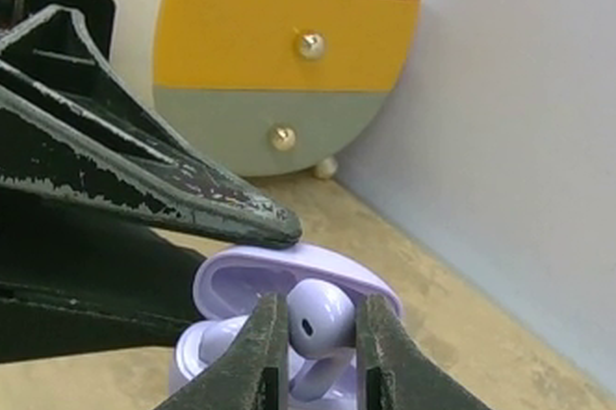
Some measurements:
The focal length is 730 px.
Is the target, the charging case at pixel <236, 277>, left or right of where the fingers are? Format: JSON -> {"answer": "left"}
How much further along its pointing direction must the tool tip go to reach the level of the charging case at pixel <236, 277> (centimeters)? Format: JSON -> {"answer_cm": 1.3}
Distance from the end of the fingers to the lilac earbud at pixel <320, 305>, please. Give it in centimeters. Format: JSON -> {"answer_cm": 0.6}
